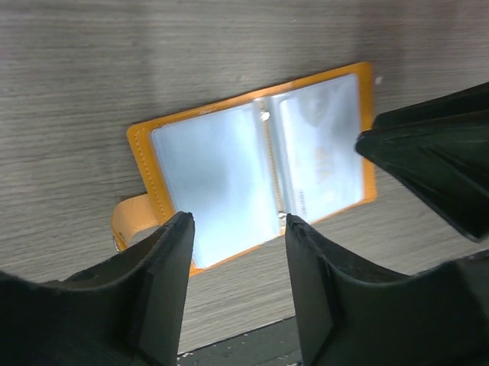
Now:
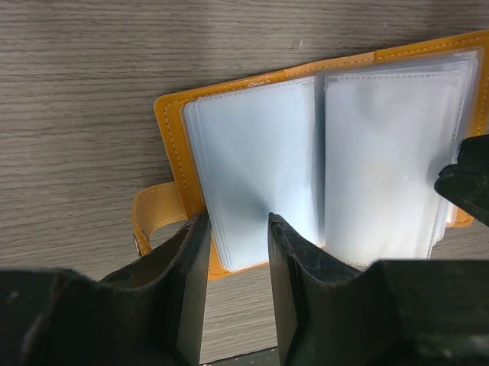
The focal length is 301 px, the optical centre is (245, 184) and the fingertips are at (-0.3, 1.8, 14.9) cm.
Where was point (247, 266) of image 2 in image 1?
[218, 261]
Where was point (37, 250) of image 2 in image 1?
[37, 257]
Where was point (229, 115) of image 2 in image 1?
[190, 136]
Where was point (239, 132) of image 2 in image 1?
[199, 148]
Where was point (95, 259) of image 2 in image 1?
[86, 261]
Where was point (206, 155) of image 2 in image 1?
[173, 169]
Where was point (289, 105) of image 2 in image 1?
[237, 125]
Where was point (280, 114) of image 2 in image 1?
[230, 132]
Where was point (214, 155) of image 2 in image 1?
[181, 167]
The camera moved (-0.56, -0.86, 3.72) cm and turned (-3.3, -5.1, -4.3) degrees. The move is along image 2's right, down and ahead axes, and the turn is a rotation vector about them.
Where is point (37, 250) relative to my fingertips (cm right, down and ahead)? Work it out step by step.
Match in image 1: (37, 257)
Lens distortion: small
Corrected for the turn = (37, 257) rotated by (3.3, 5.1, 4.3) degrees = (72, 222)
Disparity in x = 72 − 37 = 35 px
Pixels from centre = 72 − 245 = -173 px
Depth = (focal length × move right − pixels from centre × move ahead) / disparity = (301 × (-0.56) − (-173) × 3.72) / 35 = (-168.56 − (-643.56)) / 35 = 475 / 35 = 13.6 cm
Right of the camera = (x − centre x) × depth / focal length = (37 − 245) × 13.6 / 301 = -9.4 cm
Down from the camera = (y − centre y) × depth / focal length = (250 − 184) × 13.6 / 301 = 3.0 cm
From the fingertips = (right, down, depth) − fingertips = (-9.4, 3.0, 13.6) − (-0.3, 1.8, 14.9) = (-9.1, 1.2, -1.3) cm
Would closing now pinch that exact spot? no
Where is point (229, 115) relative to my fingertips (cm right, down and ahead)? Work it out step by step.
Match in image 1: (190, 136)
Lens distortion: small
Corrected for the turn = (190, 136) rotated by (3.3, 5.1, 4.3) degrees = (221, 116)
Disparity in x = 221 − 229 = -8 px, too small to triangulate
Estimated depth ≈ 13.0 cm
Right of the camera = (x − centre x) × depth / focal length = (229 − 245) × 13.0 / 301 = -0.7 cm
Down from the camera = (y − centre y) × depth / focal length = (115 − 184) × 13.0 / 301 = -3.0 cm
From the fingertips = (right, down, depth) − fingertips = (-0.7, -3.0, 13.0) − (-0.3, 1.8, 14.9) = (-0.4, -4.8, -1.9) cm
Would closing now pinch that exact spot? no
